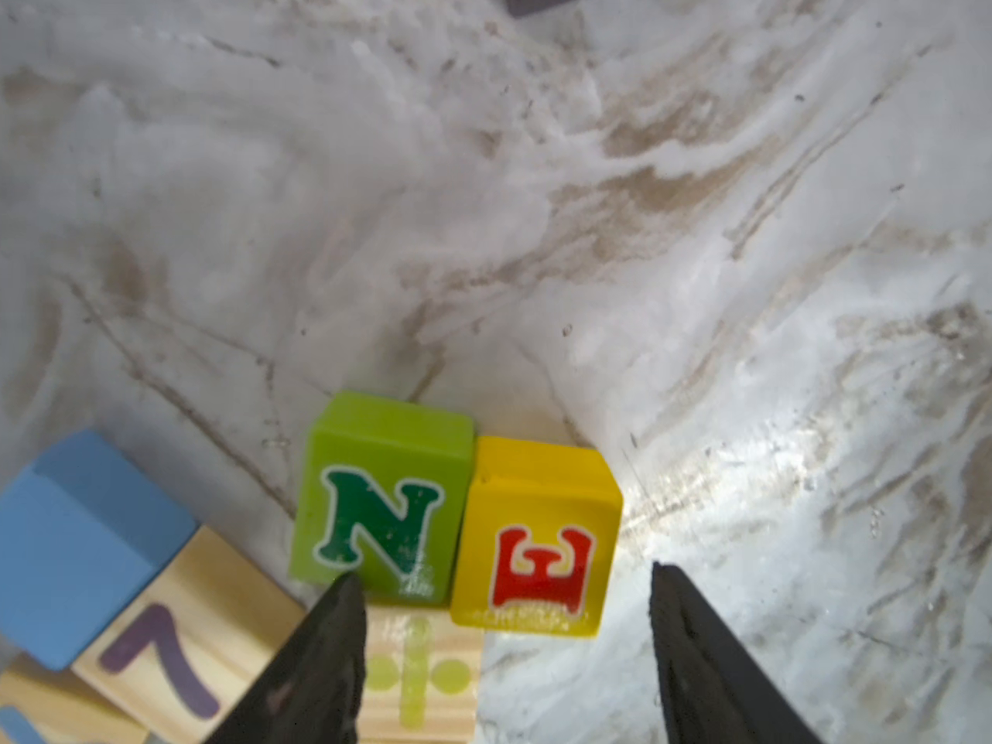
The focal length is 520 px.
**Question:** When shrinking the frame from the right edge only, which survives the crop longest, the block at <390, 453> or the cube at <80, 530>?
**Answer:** The cube

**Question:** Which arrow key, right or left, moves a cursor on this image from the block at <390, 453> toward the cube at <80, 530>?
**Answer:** Left

